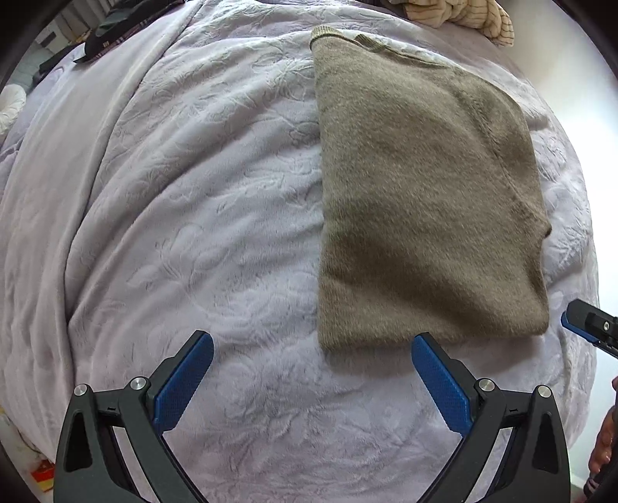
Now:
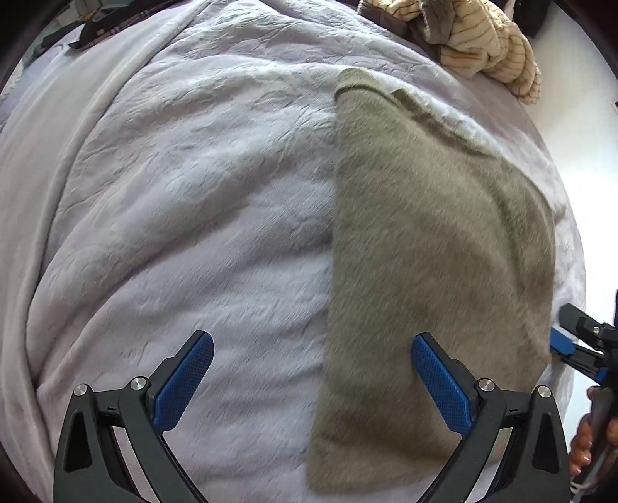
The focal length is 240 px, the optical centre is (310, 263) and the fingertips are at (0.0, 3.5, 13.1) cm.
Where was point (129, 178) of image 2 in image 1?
[163, 126]
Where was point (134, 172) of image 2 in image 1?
[168, 121]
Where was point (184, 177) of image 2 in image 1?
[209, 111]
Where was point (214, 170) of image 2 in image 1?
[230, 103]
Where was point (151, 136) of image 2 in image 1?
[178, 97]
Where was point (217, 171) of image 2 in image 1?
[232, 103]
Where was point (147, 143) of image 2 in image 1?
[176, 102]
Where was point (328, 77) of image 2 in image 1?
[306, 38]
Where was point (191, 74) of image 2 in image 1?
[201, 55]
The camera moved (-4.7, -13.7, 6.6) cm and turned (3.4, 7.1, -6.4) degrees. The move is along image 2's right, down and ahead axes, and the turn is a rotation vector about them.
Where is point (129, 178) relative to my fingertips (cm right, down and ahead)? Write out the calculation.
In image 1: (163, 126)
Lens distortion: too large to triangulate
Depth by eye: about 13.6 cm
Right of the camera: about -14.0 cm
Down from the camera: about -6.5 cm
Offset = (right, down, depth) - fingertips = (-14.0, -6.5, 13.6) - (0.0, 3.5, 13.1) = (-14.0, -10.0, 0.5) cm
Would closing now pinch that exact spot? no
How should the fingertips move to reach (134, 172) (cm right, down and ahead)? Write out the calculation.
In image 1: (168, 121)
Lens distortion: too large to triangulate
Depth by eye: about 13.8 cm
Right of the camera: about -13.6 cm
Down from the camera: about -7.1 cm
Offset = (right, down, depth) - fingertips = (-13.6, -7.1, 13.8) - (0.0, 3.5, 13.1) = (-13.6, -10.6, 0.7) cm
Would closing now pinch that exact spot? no
